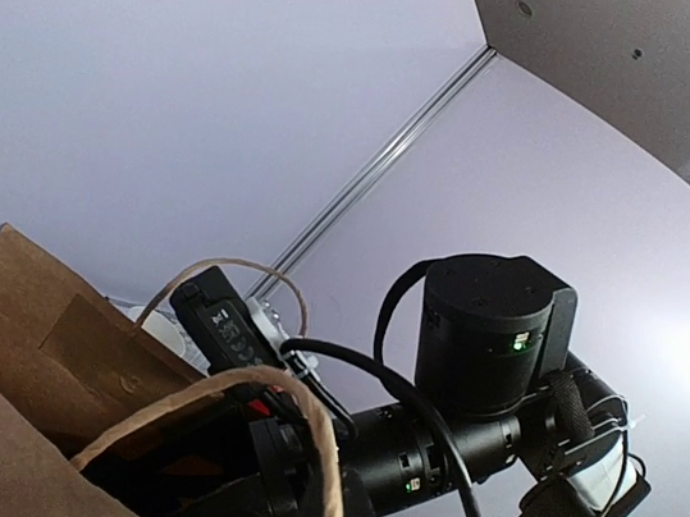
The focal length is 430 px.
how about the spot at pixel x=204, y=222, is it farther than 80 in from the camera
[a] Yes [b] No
[b] No
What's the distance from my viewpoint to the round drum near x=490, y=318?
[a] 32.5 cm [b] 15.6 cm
[b] 15.6 cm
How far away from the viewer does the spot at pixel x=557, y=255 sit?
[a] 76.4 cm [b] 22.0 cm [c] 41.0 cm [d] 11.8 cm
[a] 76.4 cm
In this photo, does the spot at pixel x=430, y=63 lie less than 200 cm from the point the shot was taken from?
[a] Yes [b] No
[a] Yes
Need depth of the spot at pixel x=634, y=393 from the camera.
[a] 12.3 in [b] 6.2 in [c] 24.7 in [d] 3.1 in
[c] 24.7 in
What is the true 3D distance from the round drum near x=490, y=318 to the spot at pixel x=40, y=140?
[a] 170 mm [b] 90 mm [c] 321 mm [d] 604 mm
[d] 604 mm
